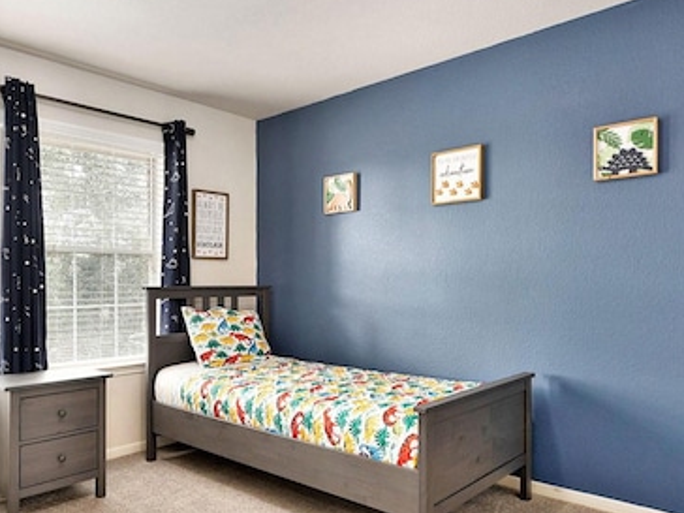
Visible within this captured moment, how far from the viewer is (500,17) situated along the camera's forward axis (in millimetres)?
3044

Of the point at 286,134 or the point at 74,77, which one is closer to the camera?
the point at 74,77

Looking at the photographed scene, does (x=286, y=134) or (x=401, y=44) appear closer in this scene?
(x=401, y=44)

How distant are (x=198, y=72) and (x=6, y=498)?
2.62 m

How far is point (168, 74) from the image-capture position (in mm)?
3625

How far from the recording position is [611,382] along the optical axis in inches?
117

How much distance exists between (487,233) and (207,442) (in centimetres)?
199

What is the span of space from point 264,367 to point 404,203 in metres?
1.37

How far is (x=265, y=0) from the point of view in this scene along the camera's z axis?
2725 millimetres

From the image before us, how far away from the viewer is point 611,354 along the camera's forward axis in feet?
9.72

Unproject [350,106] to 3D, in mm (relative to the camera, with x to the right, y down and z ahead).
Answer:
(40, -1032, 4079)

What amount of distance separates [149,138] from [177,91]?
1.29ft

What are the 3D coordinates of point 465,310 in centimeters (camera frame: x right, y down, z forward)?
(70, 32, 345)

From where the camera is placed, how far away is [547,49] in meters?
3.21

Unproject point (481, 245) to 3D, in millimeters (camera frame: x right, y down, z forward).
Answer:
(779, -60, 3410)

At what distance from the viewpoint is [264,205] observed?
4622mm

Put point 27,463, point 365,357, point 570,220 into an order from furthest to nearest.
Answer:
point 365,357, point 570,220, point 27,463

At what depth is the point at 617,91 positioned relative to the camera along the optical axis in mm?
2987

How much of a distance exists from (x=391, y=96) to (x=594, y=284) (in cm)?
171

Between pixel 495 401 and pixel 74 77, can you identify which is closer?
pixel 495 401

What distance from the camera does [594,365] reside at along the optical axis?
3.01m

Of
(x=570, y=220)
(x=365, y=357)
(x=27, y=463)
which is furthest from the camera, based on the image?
(x=365, y=357)

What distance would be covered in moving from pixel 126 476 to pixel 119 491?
0.81 ft
